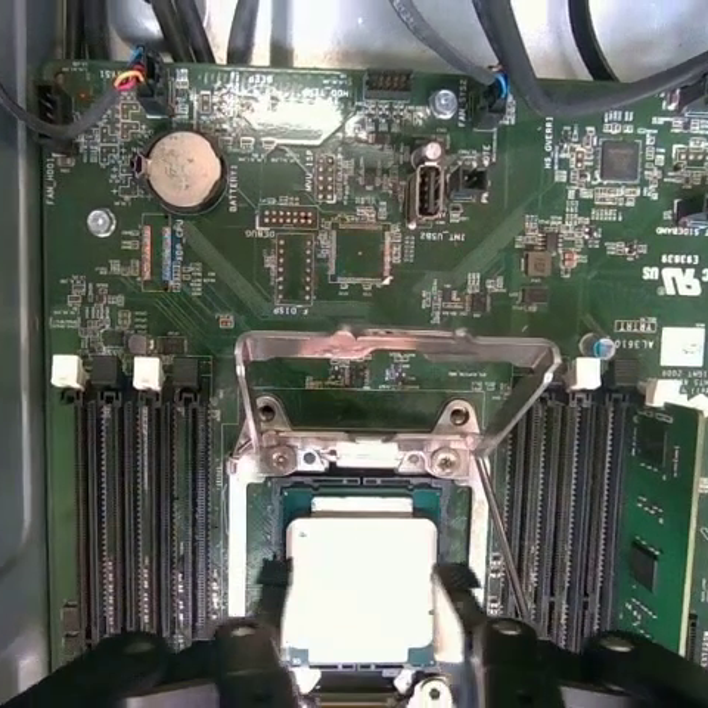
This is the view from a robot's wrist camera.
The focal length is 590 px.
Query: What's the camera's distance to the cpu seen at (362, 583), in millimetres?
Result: 166 mm
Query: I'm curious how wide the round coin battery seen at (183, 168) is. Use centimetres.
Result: 2.4 cm
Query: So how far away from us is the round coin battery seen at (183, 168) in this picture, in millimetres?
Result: 157 mm
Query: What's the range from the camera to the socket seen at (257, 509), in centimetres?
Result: 17.0 cm
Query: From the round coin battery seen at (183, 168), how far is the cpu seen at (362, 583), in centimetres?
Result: 12.5 cm
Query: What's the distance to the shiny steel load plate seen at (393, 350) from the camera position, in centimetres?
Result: 17.1 cm
